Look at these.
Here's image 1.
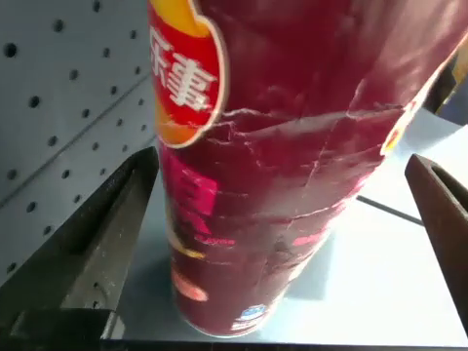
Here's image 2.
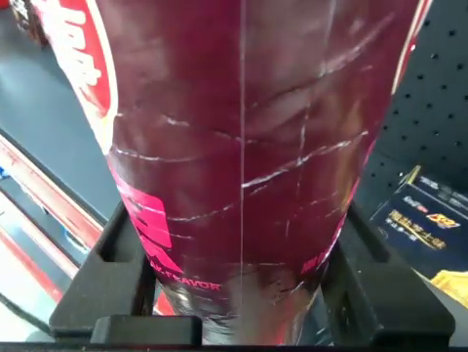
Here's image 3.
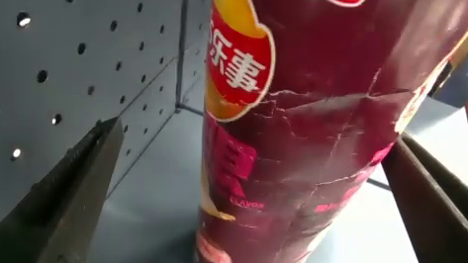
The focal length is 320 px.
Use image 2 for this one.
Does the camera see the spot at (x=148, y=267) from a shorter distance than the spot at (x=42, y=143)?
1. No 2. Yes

2

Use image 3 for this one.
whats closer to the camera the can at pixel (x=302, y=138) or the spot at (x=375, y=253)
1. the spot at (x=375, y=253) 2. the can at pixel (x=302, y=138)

2

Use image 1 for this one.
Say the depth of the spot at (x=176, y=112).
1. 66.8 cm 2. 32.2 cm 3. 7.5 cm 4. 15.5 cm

3

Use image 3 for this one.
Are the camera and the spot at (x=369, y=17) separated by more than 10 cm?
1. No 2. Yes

1

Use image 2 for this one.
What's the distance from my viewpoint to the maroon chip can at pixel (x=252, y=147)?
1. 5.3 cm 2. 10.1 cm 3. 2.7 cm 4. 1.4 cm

1

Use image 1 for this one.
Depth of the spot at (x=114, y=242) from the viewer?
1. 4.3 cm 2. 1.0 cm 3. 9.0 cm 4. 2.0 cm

3

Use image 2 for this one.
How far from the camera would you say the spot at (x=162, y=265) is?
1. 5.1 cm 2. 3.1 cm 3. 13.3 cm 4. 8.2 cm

4

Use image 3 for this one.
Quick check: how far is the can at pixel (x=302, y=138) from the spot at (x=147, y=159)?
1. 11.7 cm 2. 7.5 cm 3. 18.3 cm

3

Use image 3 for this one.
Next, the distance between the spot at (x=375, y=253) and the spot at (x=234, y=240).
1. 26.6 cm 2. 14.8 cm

2

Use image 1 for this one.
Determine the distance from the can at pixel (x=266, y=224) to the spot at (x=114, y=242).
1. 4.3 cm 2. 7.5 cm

1

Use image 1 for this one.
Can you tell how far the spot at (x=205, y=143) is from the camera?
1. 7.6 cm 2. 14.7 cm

1

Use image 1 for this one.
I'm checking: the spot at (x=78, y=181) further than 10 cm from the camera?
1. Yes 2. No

1

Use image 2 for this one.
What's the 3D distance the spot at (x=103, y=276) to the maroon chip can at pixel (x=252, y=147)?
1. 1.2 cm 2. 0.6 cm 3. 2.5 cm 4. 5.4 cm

4

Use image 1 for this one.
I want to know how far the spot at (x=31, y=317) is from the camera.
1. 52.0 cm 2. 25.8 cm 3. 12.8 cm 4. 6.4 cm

4

